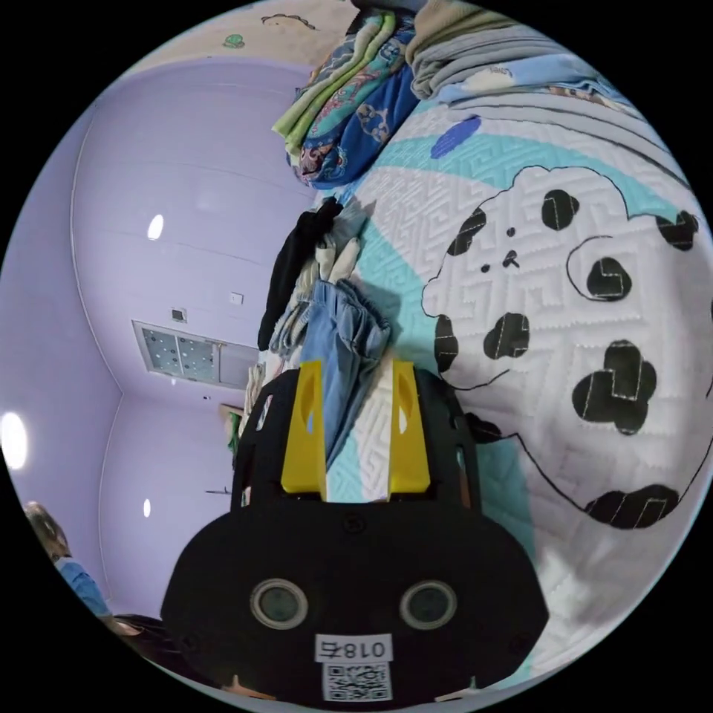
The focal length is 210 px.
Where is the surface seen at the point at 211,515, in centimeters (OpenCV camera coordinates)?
(-174.4, 178.1, 172.1)

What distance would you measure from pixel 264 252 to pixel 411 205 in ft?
4.160

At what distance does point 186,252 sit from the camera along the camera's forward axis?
0.948 meters

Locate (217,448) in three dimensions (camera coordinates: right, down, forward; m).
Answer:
(-1.835, 1.094, 2.247)

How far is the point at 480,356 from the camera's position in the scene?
0.098 metres

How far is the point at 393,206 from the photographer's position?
0.192 m

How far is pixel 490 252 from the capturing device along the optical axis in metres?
0.095

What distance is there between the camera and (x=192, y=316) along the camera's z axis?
1.317m

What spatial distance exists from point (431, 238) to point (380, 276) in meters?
0.069

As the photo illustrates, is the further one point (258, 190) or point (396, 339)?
point (258, 190)

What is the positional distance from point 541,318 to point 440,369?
2.50 inches

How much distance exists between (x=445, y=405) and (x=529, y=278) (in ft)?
0.245

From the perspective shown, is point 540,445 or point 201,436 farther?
point 201,436

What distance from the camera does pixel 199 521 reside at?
5.248 ft

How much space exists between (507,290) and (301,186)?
1257 millimetres

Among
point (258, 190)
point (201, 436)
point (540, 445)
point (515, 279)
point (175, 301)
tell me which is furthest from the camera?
point (201, 436)

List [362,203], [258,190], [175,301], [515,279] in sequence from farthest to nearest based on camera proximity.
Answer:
[175,301] → [258,190] → [362,203] → [515,279]

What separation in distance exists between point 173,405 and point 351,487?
327.8 centimetres

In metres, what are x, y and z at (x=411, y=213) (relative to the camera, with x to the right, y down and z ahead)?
(0.049, -0.140, 0.161)

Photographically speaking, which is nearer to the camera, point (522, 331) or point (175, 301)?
point (522, 331)

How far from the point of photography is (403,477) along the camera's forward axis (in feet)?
0.205

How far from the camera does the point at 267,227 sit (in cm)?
100.2

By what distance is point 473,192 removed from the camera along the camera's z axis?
0.102 metres
